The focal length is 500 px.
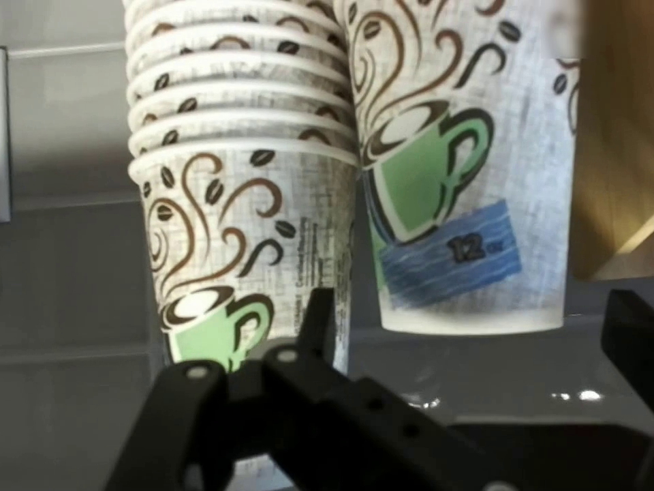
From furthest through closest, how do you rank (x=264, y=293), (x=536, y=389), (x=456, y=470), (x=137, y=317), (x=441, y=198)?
1. (x=137, y=317)
2. (x=536, y=389)
3. (x=264, y=293)
4. (x=441, y=198)
5. (x=456, y=470)

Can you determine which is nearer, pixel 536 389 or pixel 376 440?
pixel 376 440

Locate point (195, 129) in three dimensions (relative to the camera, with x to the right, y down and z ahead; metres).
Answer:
(-0.041, -0.036, 0.161)

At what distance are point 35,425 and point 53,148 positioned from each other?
183mm

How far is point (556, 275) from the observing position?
0.418 ft

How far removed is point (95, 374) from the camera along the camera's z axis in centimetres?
34.3

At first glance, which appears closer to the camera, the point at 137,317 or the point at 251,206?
the point at 251,206

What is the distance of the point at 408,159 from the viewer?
13.3 centimetres

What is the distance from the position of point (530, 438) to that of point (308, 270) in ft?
0.306

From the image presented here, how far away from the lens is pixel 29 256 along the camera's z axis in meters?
0.352

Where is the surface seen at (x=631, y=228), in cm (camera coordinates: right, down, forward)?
(12.8, -0.7, 19.9)

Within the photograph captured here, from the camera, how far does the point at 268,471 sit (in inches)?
6.24

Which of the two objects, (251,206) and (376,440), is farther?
(251,206)

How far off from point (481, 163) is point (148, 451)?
0.315 ft

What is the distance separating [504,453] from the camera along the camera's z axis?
0.274 ft

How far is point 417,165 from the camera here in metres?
0.131

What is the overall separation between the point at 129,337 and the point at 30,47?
207mm

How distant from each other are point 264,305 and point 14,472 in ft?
0.957

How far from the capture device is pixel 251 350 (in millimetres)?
158

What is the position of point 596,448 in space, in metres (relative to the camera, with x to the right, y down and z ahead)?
(0.048, 0.036, 0.085)

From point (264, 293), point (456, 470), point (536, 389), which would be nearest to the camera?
point (456, 470)

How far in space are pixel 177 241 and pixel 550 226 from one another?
0.367ft

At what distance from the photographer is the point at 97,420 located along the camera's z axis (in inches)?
13.44
